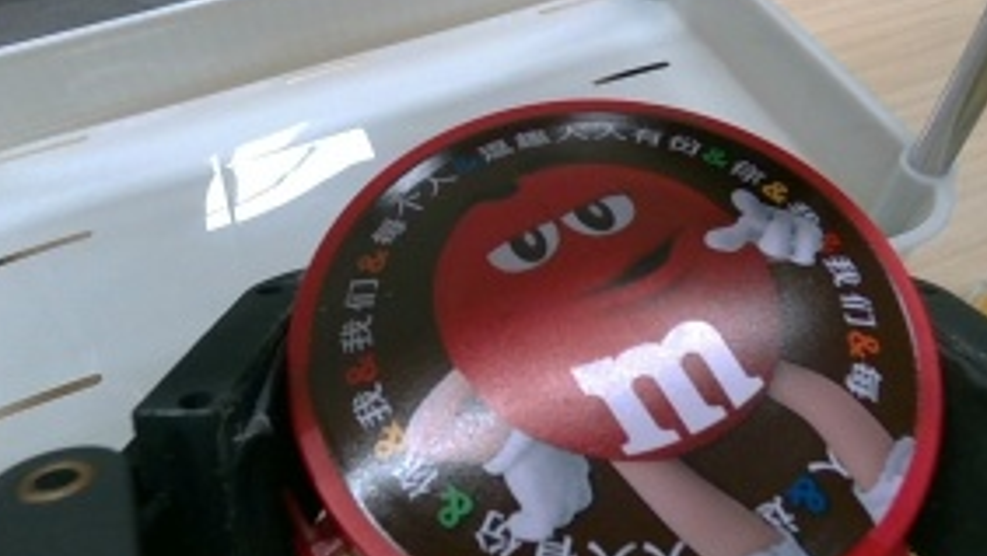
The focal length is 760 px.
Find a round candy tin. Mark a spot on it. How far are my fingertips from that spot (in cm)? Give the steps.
Where the fingertips would meet: pixel (589, 309), depth ≈ 11.4 cm
Round candy tin: pixel (614, 358), depth ≈ 7.7 cm
Forward = object depth − fingertip depth = 7.7 − 11.4 = -3.7 cm
Right of the fingertips ≈ -0.1 cm
Down from the fingertips ≈ 0.3 cm
Straight-line distance = √(forward² + right² + down²) = √((-3.7)² + (-0.1)² + 0.3²) = 3.7 cm
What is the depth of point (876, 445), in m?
0.07
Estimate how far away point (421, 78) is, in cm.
31.7
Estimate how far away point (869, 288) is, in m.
0.08
